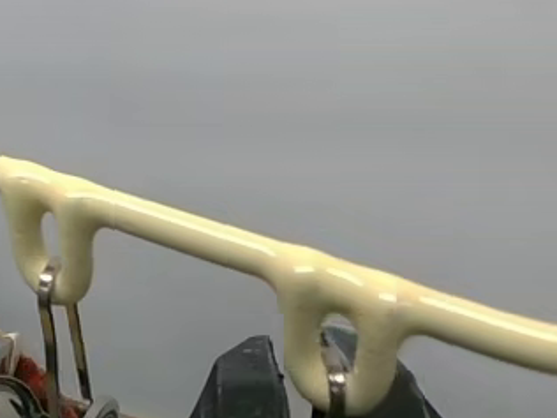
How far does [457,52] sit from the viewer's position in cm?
62.6

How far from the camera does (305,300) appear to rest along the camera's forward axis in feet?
0.238

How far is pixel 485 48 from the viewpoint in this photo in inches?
24.32

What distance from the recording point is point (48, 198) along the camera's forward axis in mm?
82

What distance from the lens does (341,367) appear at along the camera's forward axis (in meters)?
0.076

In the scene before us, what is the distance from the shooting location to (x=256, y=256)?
7.5cm

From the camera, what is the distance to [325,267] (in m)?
0.073
